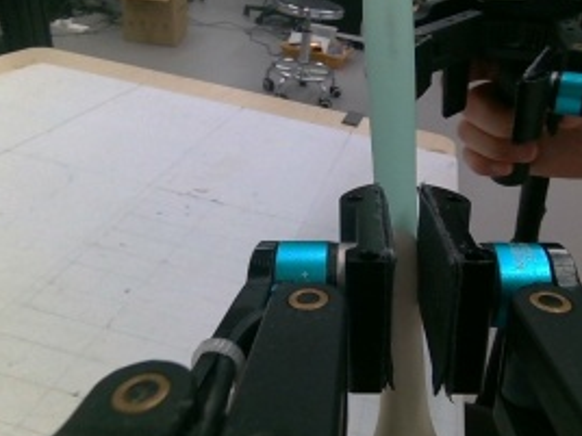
The spot at pixel x=174, y=261 appears at a camera distance of 31.7 cm.
From the viewpoint of this photo, the spot at pixel x=385, y=148 is 10.1 cm away.
Weighing the spot at pixel x=118, y=343 against the spot at pixel x=192, y=213 for camera distance, the nearer is the spot at pixel x=118, y=343.
Looking through the camera, the spot at pixel x=244, y=248 is about 33.4 cm away.
From the lens, the spot at pixel x=194, y=254 is about 32.4 cm away.
The estimated depth of the spot at pixel x=333, y=341 from the camera is 6.1 cm.
